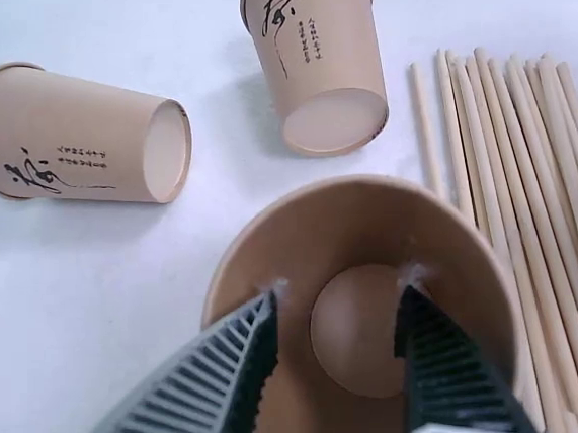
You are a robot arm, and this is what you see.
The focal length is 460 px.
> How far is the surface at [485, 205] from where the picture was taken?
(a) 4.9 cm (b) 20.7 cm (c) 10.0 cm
b
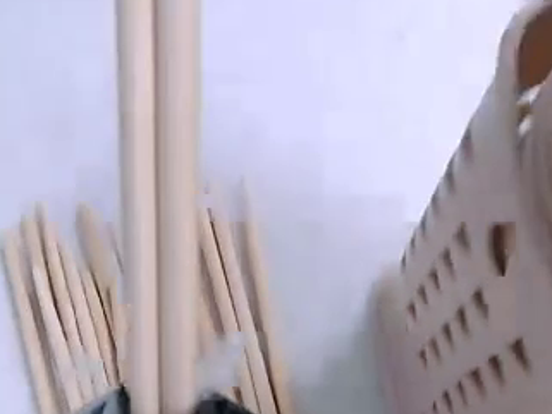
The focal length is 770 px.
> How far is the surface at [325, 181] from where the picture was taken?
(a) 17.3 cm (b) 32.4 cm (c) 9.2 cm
b
